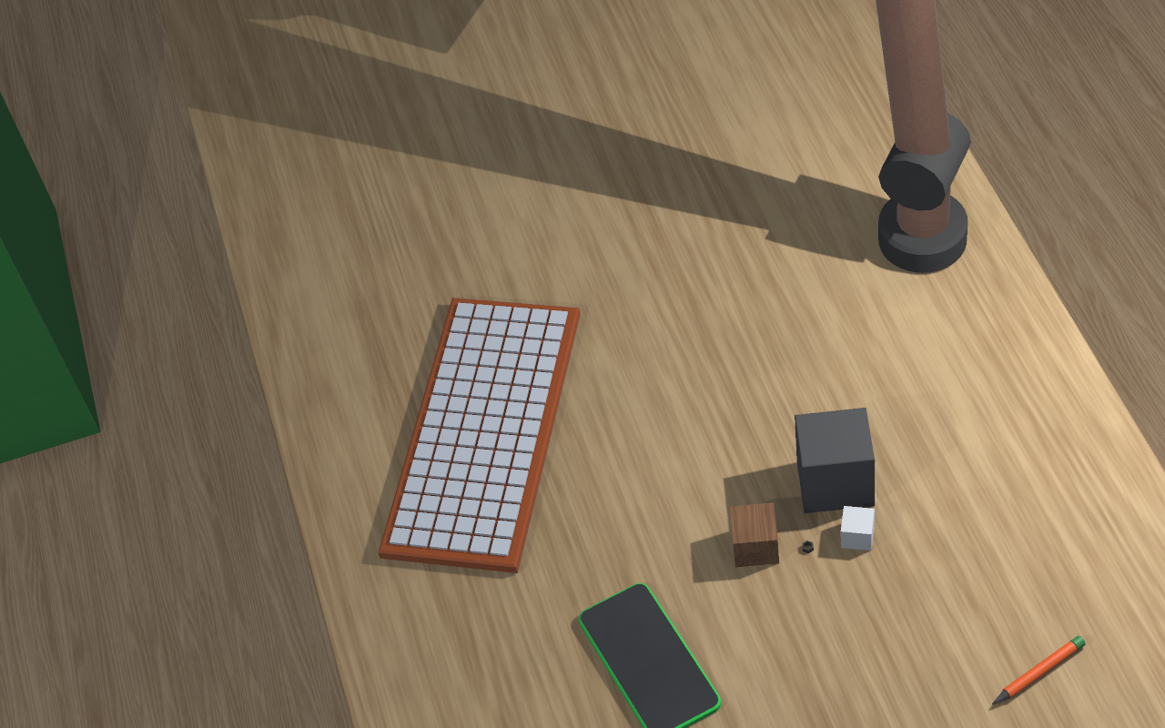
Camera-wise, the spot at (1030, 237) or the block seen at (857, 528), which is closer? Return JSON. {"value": "block seen at (857, 528)"}
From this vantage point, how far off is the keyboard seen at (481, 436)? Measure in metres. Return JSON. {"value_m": 1.93}
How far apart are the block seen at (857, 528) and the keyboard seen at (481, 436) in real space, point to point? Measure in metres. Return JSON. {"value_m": 0.37}
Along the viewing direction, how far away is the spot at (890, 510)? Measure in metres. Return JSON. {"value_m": 1.85}
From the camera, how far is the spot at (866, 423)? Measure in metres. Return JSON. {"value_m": 1.82}
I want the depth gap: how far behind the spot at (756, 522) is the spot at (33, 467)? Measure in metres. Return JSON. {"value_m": 0.96}
